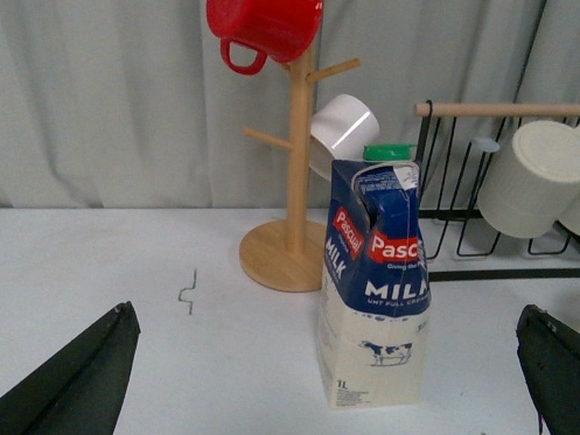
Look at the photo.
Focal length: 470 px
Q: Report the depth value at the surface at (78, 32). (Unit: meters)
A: 0.456 meters.
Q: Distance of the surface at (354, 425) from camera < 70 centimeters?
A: Yes.
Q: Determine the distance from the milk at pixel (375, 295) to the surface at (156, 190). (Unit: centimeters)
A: 37.9 centimeters.
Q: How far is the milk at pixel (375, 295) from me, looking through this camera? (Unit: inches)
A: 11.6 inches.
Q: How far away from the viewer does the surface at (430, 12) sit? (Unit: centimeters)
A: 47.8 centimeters.
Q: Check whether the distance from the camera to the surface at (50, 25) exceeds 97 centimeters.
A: No.
